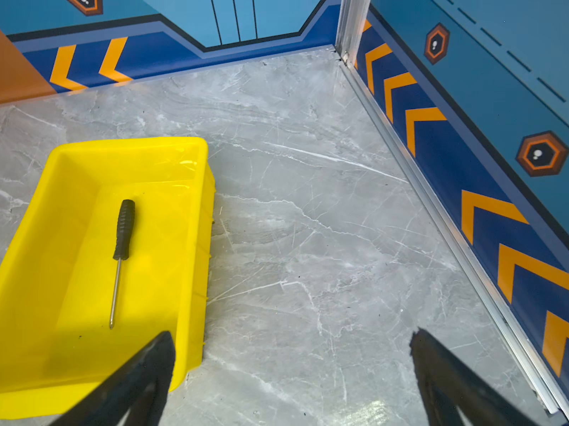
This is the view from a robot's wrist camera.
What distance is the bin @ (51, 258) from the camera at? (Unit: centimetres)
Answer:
26.8 cm.
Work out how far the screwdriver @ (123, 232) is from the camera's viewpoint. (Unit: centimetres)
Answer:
30.0 cm.
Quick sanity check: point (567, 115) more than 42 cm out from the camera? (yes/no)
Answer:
No.
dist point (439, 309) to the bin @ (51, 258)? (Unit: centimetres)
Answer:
43.4 cm.
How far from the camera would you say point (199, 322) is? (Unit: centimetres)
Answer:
24.7 cm.
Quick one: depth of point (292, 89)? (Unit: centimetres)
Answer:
43.8 cm.
